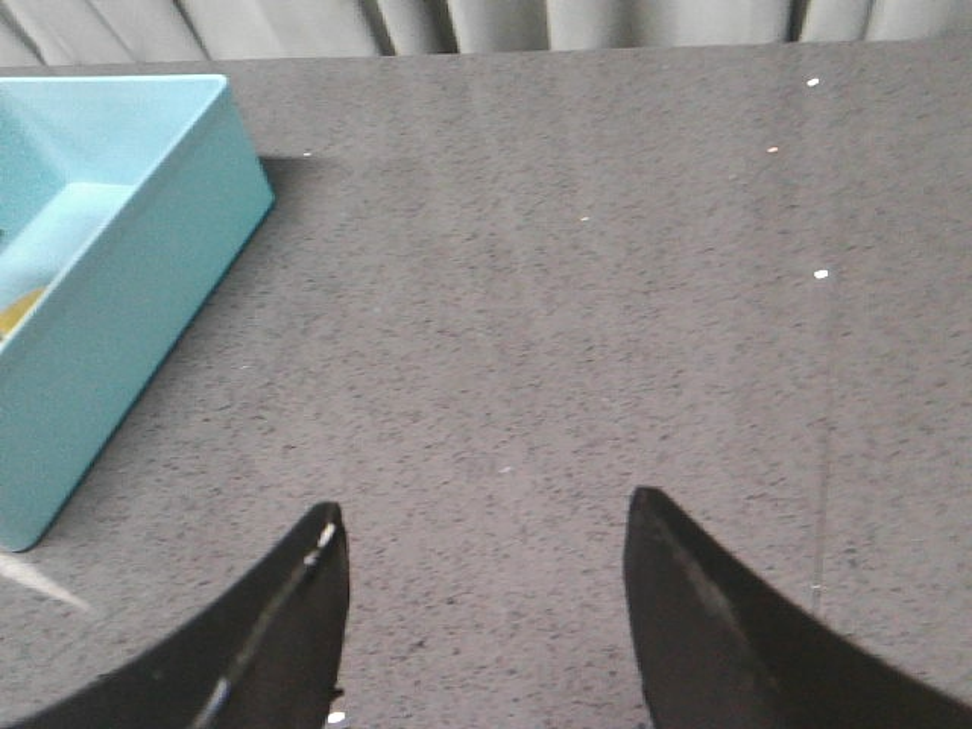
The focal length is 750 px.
(1) How far does the hand need to go straight ahead to be even with the blue box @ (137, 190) (centimeters)? Spell it out.
Solution: Thirty-five centimetres
(2) Which way is the blue box from the fingertips, left or right, and how far (centimeters)? Spell it out.
Solution: Twenty-one centimetres left
